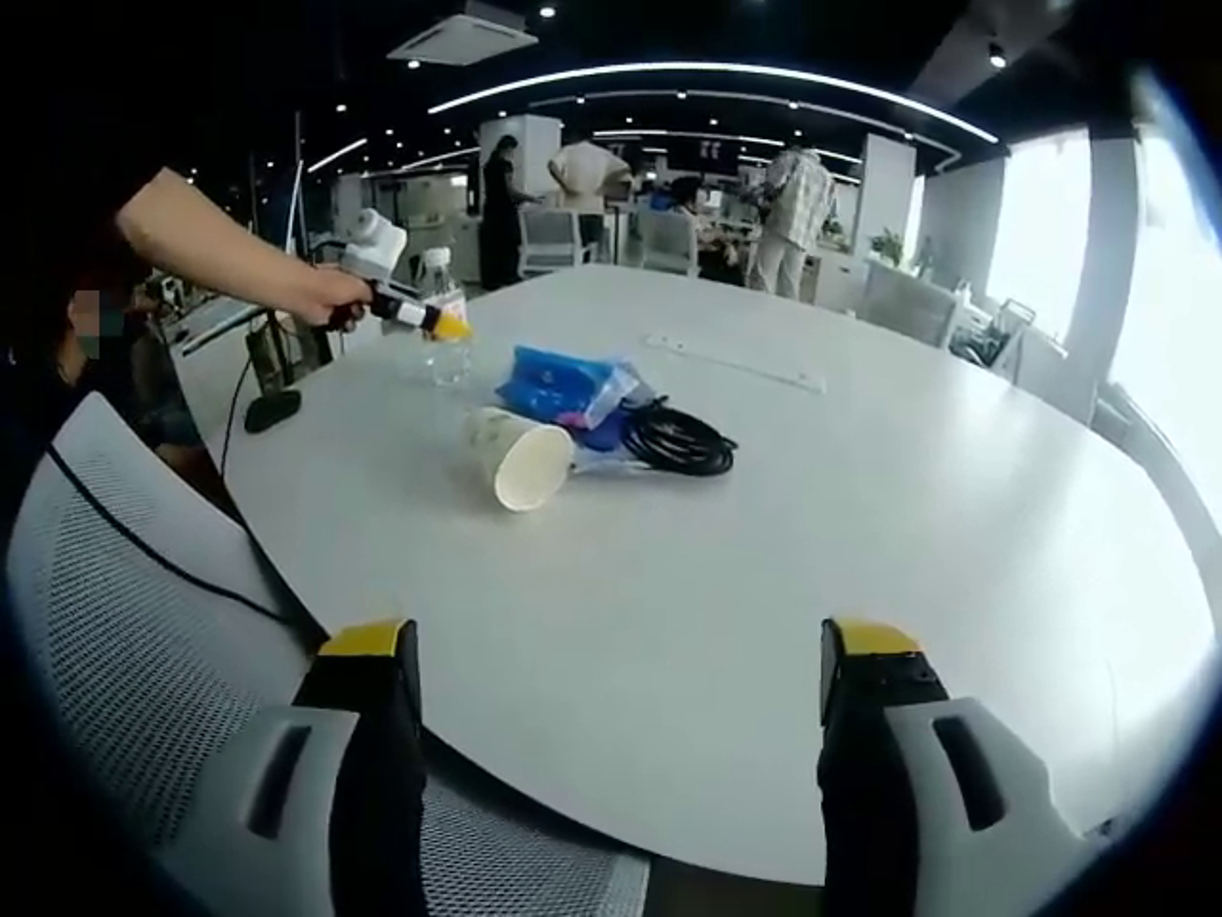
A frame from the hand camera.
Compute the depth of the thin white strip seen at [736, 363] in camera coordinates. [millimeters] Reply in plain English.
The distance from the camera to the thin white strip seen at [736, 363] is 585 millimeters.

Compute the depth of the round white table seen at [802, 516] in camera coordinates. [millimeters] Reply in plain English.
The distance from the camera to the round white table seen at [802, 516] is 326 millimeters.

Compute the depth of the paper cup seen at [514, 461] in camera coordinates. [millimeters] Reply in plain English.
The distance from the camera to the paper cup seen at [514, 461] is 298 millimeters.

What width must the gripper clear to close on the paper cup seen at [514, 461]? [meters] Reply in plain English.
Width-wise, the paper cup seen at [514, 461] comes in at 0.082 meters.

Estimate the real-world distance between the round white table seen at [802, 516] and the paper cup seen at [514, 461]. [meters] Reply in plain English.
A string stretched from the round white table seen at [802, 516] to the paper cup seen at [514, 461] would measure 0.247 meters.

